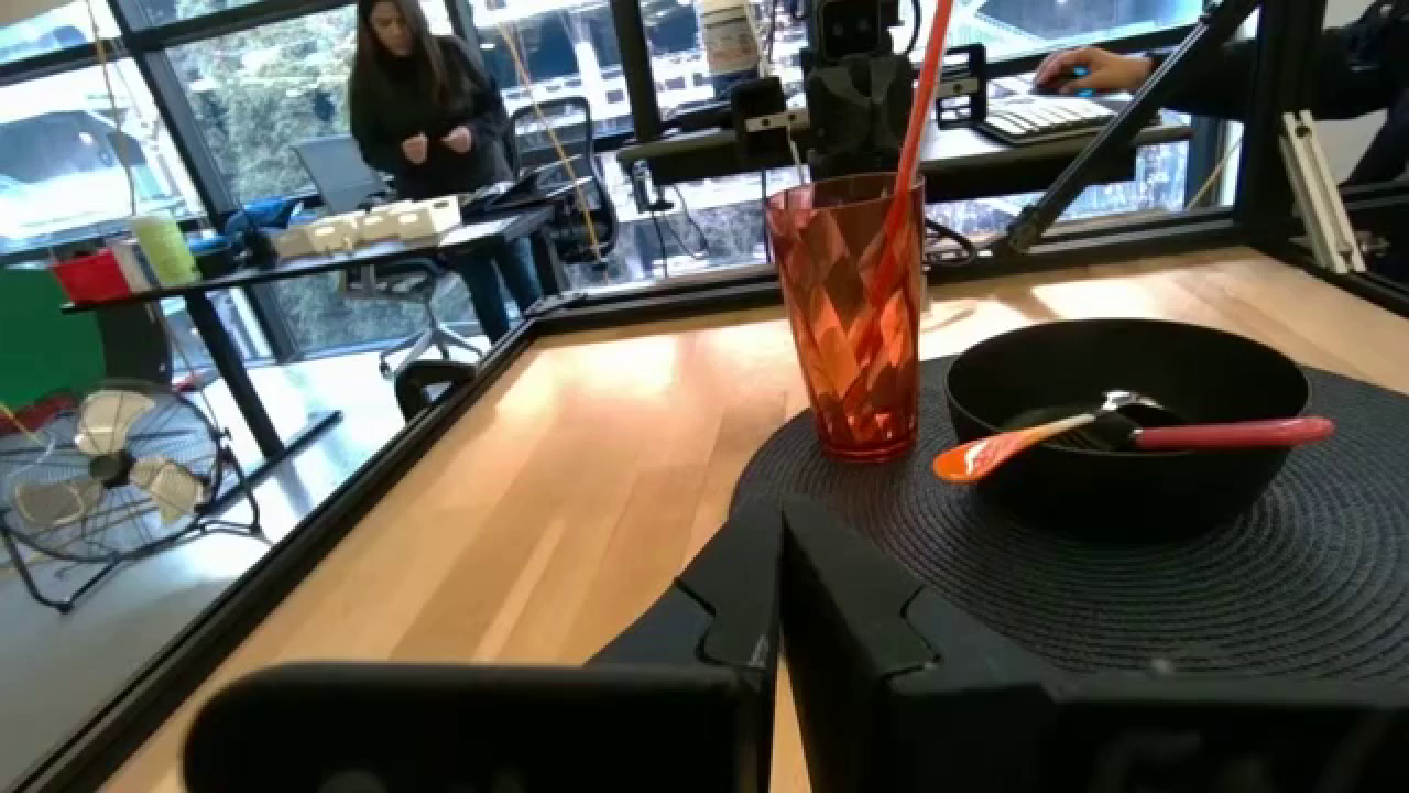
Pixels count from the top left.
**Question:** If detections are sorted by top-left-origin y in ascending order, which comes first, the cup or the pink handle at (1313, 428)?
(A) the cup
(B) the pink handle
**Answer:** (A)

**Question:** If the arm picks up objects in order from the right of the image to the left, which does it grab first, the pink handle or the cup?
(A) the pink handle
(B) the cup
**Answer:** (A)

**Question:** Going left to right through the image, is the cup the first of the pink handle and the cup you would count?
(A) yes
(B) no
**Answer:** (A)

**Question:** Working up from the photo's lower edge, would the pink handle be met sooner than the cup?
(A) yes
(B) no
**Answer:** (A)

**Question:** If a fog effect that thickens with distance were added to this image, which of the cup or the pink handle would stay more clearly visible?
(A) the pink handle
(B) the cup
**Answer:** (A)

